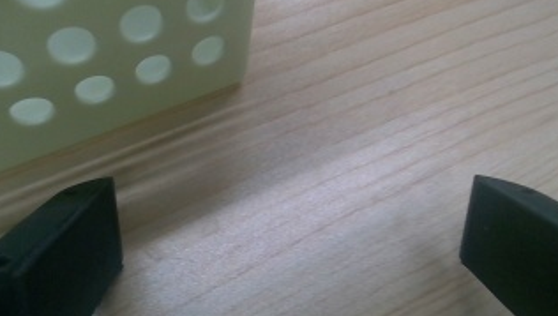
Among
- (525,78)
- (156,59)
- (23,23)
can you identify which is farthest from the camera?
(525,78)

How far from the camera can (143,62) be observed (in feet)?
0.304

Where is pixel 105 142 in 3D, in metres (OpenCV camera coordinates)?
(-0.052, -0.005, 0.110)

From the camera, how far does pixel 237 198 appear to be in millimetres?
108

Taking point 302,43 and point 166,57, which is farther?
point 302,43

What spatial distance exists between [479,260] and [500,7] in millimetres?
116

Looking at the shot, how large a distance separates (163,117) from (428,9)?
10.9 centimetres

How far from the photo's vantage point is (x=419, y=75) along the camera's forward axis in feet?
0.451

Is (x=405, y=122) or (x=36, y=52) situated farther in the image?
(x=405, y=122)

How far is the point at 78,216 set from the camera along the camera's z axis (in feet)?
0.222

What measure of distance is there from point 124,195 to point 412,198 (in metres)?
0.083

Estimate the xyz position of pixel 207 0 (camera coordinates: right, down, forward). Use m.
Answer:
(-0.016, -0.036, 0.087)

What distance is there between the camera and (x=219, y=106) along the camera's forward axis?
0.399 feet

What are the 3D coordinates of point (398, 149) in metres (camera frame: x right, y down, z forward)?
(0.037, -0.003, 0.122)

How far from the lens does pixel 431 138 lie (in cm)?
12.6

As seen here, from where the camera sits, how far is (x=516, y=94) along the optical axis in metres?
0.138

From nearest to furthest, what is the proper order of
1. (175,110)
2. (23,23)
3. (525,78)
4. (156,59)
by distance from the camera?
(23,23) → (156,59) → (175,110) → (525,78)

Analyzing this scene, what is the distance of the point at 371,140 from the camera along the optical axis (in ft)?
0.402

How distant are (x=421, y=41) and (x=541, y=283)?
0.321 ft

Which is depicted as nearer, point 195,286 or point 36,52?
point 36,52

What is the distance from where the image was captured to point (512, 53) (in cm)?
14.7

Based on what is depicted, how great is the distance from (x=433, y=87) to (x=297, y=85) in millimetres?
47

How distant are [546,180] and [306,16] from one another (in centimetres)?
9.6
